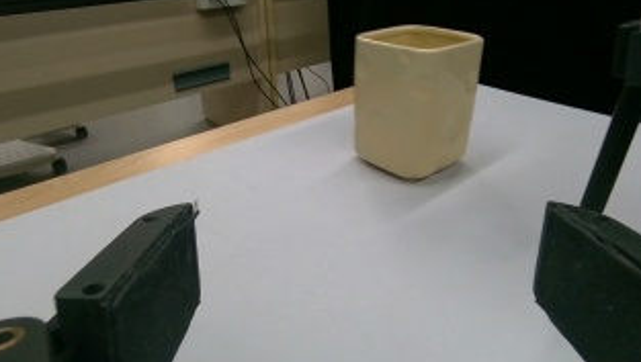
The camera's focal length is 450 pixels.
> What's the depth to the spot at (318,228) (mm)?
321
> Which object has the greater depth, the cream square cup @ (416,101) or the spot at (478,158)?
spot at (478,158)
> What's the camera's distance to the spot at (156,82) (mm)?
1429
